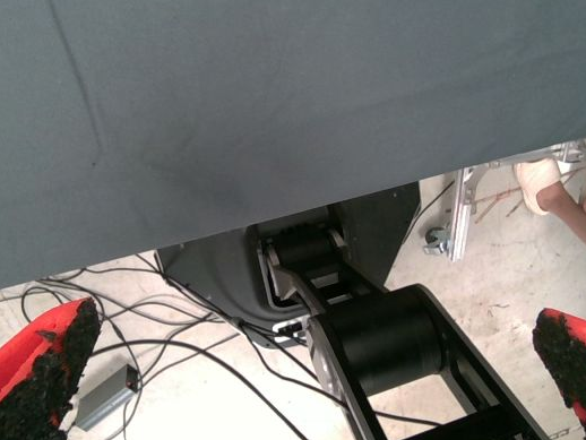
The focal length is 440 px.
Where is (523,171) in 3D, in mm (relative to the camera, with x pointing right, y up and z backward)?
(801, 170, -1555)

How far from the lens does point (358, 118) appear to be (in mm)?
293

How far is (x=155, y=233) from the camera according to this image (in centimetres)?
28.5

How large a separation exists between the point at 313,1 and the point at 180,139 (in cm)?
11.2

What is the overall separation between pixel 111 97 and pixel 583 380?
0.796 ft

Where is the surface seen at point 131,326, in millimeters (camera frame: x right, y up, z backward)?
(-507, -334, -1373)

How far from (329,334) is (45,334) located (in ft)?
1.67

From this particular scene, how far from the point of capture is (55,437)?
7.6 cm

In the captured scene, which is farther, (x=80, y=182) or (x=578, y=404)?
(x=80, y=182)

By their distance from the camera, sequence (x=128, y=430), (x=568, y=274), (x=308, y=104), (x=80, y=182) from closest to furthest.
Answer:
(x=80, y=182) < (x=308, y=104) < (x=128, y=430) < (x=568, y=274)

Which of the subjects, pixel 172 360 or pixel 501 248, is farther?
pixel 501 248

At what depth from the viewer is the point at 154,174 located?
26.8 cm

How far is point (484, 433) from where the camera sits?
45.3 centimetres

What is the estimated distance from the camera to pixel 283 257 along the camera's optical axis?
3.183 ft

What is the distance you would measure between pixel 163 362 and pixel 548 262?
1.53 m

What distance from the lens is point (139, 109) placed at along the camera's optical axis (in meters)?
0.25

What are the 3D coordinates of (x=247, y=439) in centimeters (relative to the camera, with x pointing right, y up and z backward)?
(-17.8, -84.9, -170.6)

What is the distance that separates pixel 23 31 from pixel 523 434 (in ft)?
1.75

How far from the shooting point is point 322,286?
35.00 inches

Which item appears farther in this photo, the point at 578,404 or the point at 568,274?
the point at 568,274

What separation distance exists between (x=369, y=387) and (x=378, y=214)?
1.804 ft

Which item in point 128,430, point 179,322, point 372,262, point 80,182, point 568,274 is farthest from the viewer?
point 568,274

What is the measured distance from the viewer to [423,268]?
162.1 cm
